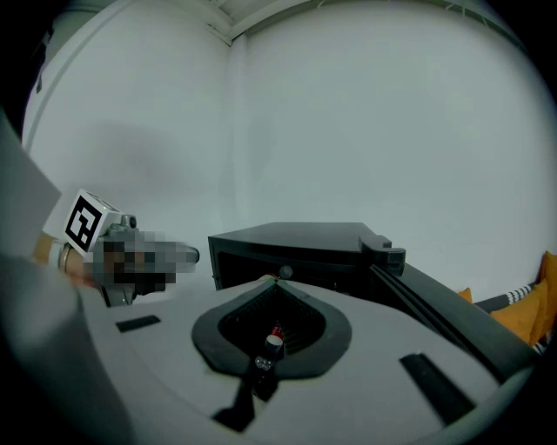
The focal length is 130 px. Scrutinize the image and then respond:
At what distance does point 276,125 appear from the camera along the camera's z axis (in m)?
0.551

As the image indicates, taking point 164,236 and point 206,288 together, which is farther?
point 206,288

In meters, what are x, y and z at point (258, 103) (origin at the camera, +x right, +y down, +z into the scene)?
(-0.112, -0.635, 0.577)

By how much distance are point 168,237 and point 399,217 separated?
0.940 meters

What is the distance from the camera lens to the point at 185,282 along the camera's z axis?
526mm

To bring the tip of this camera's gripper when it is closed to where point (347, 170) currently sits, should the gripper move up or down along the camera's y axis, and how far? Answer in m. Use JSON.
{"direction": "up", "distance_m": 0.241}

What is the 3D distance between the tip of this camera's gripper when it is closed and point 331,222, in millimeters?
459

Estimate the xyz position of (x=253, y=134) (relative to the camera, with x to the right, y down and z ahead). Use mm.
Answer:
(-130, -446, 608)

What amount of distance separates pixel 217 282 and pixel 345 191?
1.730 feet

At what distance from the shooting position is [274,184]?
1.941ft

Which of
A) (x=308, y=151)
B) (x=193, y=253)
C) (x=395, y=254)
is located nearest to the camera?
(x=395, y=254)

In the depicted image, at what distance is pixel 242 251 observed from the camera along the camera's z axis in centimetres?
26.3

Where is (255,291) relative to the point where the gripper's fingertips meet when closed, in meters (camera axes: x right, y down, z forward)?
(-0.010, -0.001, -0.019)

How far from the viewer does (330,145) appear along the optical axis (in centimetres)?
46.6

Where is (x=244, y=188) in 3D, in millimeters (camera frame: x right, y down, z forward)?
(-173, -163, 656)

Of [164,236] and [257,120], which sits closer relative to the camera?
[164,236]

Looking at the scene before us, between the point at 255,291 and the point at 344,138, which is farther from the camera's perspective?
the point at 344,138

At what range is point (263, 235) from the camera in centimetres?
31.1

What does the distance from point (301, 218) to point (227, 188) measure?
42.4 cm

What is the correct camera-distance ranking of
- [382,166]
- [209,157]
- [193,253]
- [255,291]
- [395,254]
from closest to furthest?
[255,291] < [395,254] < [193,253] < [382,166] < [209,157]

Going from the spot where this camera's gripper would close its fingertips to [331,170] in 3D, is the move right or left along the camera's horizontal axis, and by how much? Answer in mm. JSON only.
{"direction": "right", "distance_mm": 214}

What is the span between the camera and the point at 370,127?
383mm

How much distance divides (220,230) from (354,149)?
76.7cm

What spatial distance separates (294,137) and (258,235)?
1.543ft

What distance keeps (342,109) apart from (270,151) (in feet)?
1.210

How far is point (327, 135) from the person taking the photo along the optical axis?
1.521ft

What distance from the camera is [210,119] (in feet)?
2.044
